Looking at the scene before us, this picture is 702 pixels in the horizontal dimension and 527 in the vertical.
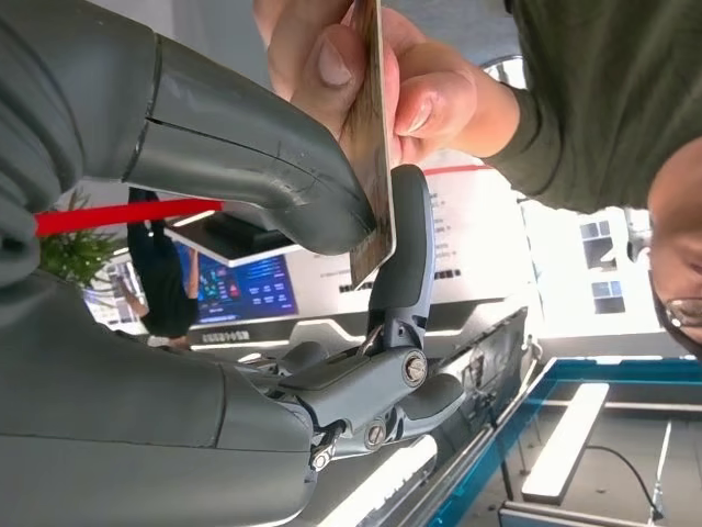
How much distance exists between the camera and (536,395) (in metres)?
4.47

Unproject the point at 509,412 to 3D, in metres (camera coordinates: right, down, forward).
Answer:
(1.364, 1.277, 4.177)

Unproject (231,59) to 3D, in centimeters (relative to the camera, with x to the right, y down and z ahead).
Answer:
(-35.1, -60.2, 145.4)

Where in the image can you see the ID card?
(373,132)

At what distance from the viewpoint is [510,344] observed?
392.0 centimetres

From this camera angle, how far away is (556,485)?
2.87 m

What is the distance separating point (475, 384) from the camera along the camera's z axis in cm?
360.5

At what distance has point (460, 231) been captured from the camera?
21.734 ft

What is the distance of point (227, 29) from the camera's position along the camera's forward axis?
1450 mm

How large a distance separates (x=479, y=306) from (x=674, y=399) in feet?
9.12

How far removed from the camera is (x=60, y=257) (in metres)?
3.05

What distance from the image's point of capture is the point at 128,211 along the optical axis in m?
1.42
